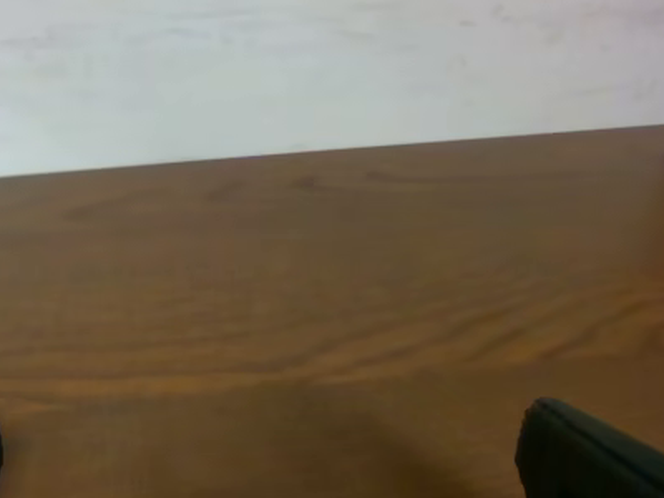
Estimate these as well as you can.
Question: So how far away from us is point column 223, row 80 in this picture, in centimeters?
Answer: 55.0 cm.

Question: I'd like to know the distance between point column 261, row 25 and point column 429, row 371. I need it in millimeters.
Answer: 377 mm.

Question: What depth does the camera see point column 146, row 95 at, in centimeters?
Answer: 53.3 cm.

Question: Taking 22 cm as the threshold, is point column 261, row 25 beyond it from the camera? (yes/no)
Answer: Yes.

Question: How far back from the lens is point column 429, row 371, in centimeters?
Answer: 33.8 cm.

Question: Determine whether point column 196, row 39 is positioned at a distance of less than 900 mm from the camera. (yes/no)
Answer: Yes.

